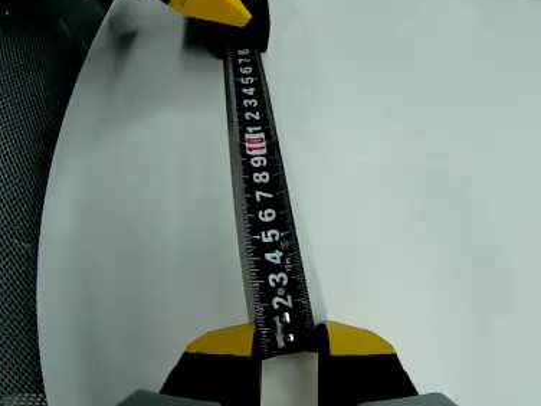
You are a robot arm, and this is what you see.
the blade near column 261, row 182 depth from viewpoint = 135 mm.
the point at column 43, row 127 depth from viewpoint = 201 mm.
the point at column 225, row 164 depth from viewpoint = 166 mm.
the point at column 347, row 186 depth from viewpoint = 155 mm.
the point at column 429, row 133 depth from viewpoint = 162 mm.
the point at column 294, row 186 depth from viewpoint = 157 mm.
